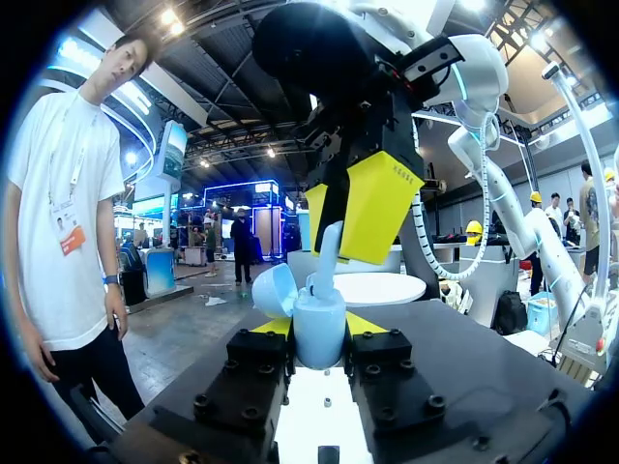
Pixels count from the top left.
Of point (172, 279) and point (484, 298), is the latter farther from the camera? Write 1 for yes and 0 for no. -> 0
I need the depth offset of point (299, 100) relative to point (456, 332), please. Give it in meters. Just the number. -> 3.9
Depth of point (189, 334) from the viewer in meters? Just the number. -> 1.5
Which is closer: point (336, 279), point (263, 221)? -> point (336, 279)
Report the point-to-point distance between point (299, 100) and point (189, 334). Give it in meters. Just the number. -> 5.2
